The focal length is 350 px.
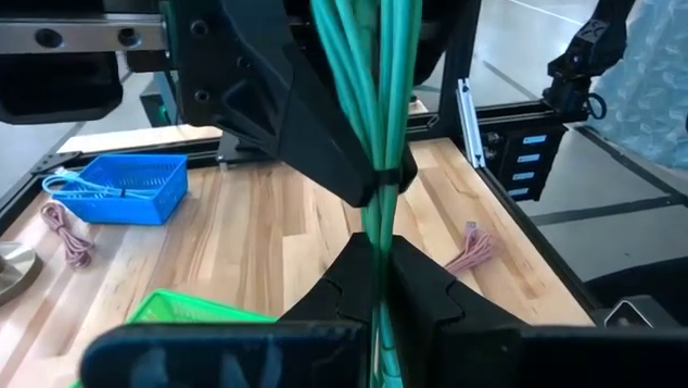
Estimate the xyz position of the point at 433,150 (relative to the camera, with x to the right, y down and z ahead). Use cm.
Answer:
(16.2, -7.8, 63.6)

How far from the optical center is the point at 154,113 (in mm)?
1852

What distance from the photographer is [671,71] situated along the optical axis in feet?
6.386

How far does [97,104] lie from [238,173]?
1.626 feet

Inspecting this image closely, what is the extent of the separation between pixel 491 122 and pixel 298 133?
2.128 feet

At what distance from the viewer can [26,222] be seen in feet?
1.760

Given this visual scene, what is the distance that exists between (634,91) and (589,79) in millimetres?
2046

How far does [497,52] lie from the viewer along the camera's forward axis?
323.4 cm

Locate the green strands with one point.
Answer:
(377, 128)

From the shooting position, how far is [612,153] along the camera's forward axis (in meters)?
2.144

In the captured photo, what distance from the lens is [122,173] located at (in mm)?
588

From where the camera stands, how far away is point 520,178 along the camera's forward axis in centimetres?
73.4

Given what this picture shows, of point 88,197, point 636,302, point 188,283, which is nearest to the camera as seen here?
point 636,302

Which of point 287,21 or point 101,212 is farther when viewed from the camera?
point 101,212

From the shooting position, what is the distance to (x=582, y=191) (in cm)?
186.9

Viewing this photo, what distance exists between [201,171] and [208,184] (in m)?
0.048

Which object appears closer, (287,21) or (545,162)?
(287,21)

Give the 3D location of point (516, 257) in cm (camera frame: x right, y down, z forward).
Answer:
(21.2, 7.8, 43.0)
